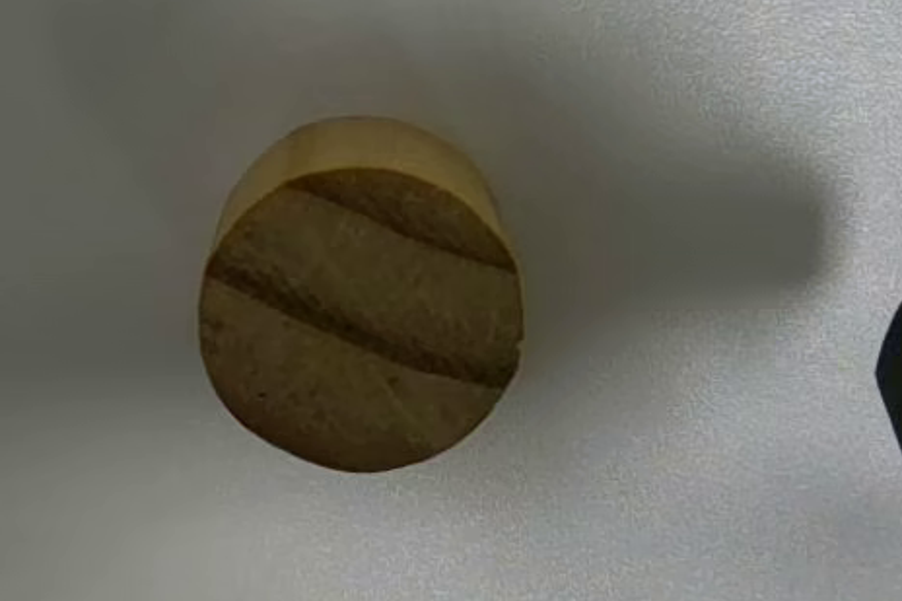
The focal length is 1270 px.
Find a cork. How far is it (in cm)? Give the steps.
Position in the image: (360, 282)
Edge pixels: (360, 117), (360, 471)
Apparent size = 471 - 117 = 354 px
Physical size ~ 3.6 cm
Depth = focal length * physical size / apparent size = 1270 * 3.6 / 354 = 12.9 cm
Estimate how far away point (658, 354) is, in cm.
14.6
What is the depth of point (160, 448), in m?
0.15
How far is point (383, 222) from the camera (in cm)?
11.9
